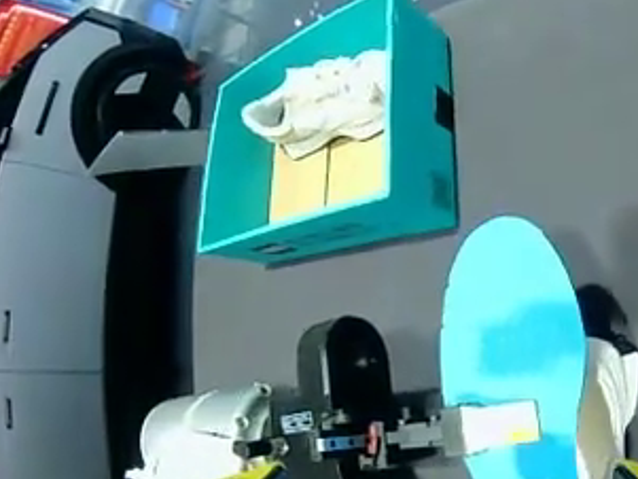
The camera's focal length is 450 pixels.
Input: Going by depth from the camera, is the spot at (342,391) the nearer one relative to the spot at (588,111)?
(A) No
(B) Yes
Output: B
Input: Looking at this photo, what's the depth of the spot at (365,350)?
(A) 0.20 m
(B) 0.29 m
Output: B
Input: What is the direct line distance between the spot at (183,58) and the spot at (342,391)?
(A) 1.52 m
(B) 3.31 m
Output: B
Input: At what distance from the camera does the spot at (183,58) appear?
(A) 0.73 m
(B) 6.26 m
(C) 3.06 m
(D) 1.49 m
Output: C
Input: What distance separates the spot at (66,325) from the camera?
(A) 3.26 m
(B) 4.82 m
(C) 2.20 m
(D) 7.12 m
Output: C
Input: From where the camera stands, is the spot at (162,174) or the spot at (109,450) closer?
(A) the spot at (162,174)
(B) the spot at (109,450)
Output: B
